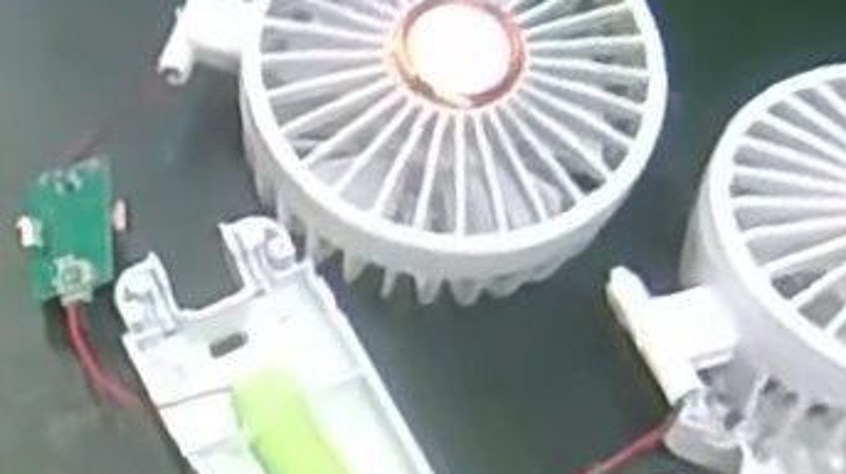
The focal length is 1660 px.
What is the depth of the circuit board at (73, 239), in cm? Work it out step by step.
Edge pixels: (67, 165), (66, 303)
Real size ≈ 2.9 cm
Size in the image = √((67 - 66)² + (303 - 165)²) = 138 px
Distance from the camera = focal length · real size / size in the image = 1660 · 2.9 / 138 = 34.9 cm
